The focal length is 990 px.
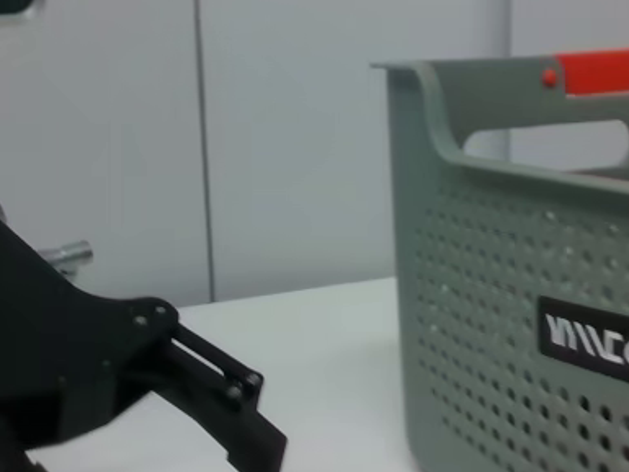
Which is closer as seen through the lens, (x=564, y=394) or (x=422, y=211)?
(x=564, y=394)

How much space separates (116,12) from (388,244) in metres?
0.313

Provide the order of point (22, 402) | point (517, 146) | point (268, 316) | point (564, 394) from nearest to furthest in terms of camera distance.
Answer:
point (22, 402)
point (564, 394)
point (268, 316)
point (517, 146)

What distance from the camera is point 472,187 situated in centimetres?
39.8

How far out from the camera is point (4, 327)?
0.342 meters

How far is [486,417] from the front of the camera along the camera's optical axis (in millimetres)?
412

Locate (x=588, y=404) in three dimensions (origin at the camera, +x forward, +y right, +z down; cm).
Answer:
(35.7, 9.6, 5.9)

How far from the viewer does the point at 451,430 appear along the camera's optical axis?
0.442 meters

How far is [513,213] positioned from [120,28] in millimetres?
485

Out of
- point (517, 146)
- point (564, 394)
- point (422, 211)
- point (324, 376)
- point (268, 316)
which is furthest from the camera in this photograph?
point (517, 146)

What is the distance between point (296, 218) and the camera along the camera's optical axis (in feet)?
2.818

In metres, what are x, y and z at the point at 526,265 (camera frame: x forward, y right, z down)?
(0.374, 0.078, 0.011)

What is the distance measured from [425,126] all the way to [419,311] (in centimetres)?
8.9

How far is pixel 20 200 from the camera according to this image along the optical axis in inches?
30.34

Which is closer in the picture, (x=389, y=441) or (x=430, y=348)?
(x=430, y=348)

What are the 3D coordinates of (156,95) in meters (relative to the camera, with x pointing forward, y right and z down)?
(0.795, -0.129, -0.114)

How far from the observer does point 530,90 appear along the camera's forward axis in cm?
52.8

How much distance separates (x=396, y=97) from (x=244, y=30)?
0.392 metres

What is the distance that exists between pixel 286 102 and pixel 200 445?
1.258 feet

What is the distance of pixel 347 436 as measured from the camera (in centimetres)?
53.3

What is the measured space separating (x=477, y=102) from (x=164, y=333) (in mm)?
226

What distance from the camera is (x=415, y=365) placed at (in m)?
0.469
